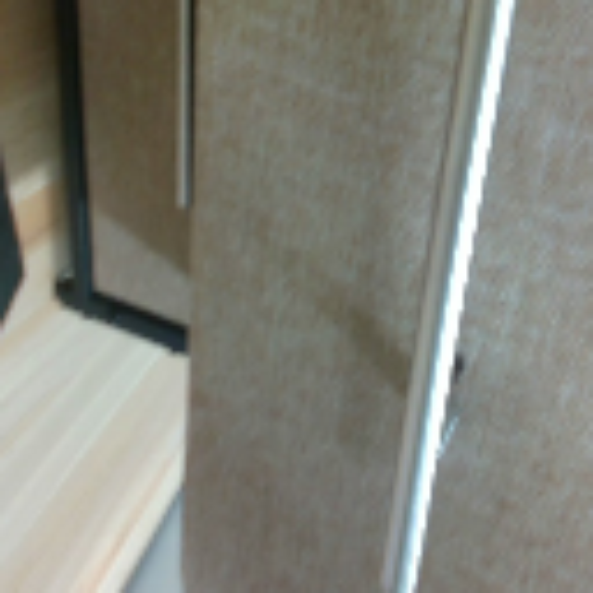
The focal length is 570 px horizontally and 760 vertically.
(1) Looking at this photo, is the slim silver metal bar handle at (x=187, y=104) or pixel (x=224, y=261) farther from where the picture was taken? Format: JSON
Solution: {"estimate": "slim silver metal bar handle at (x=187, y=104)"}
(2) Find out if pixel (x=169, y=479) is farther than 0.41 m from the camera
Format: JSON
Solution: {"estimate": true}
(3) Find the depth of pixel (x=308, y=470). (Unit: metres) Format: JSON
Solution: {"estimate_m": 0.215}
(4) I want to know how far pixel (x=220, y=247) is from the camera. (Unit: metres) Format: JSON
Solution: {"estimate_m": 0.208}
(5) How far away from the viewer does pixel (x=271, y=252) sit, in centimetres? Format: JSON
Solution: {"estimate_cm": 20.0}
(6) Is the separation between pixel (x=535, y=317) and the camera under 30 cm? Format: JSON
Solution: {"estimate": true}
